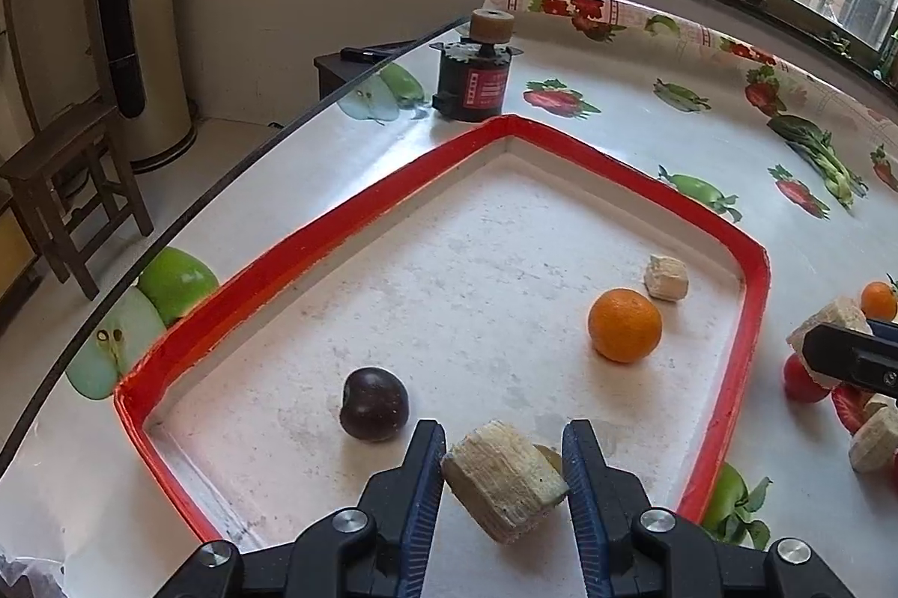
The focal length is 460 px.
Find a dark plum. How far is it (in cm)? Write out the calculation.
Location: (374, 403)
Opposite edges: (369, 442), (381, 368)
Size in the image = sqrt((381 - 369)^2 + (442 - 368)^2) = 75 px
Real size ≈ 2.8 cm
Distance from the camera = focal length * real size / size in the image = 460 * 2.8 / 75 = 17.2 cm
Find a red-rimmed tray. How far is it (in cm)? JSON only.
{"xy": [753, 301], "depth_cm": 24.2}
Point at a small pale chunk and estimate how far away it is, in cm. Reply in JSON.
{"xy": [664, 278], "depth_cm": 23.7}
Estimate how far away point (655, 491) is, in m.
0.180
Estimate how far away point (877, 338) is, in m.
0.126
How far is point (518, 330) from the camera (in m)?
0.222
